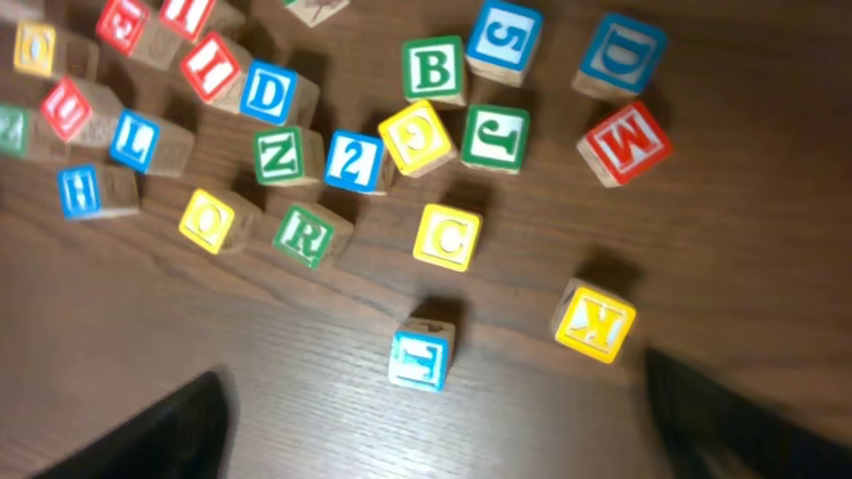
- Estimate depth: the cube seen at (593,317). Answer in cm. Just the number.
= 21.1
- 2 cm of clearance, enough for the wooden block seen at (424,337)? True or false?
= False
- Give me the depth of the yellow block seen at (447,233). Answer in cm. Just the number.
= 22.4
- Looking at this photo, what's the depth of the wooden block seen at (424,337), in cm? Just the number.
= 23.1
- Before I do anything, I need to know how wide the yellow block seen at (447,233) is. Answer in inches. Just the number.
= 1.1
